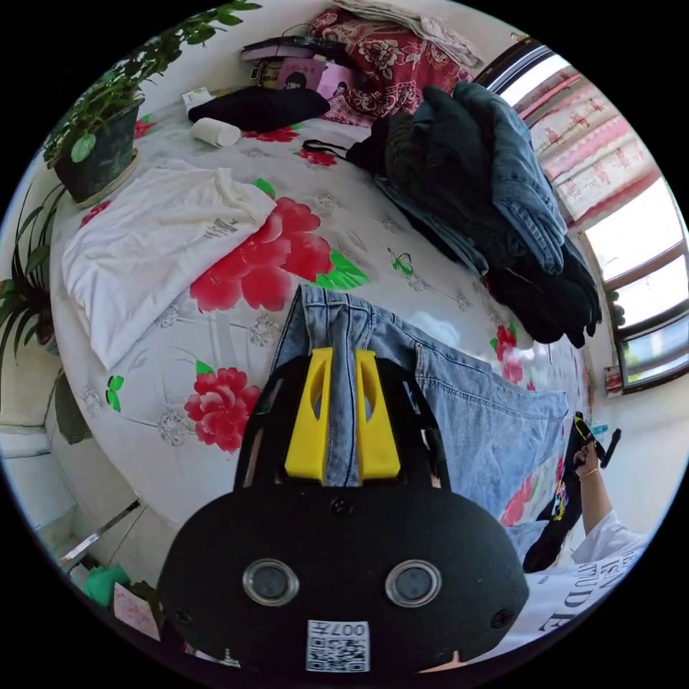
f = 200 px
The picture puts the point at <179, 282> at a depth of 8.3 inches.
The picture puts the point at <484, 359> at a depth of 17.3 inches.
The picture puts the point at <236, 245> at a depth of 10.4 inches.
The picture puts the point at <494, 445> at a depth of 14.5 inches.
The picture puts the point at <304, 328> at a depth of 10.8 inches.
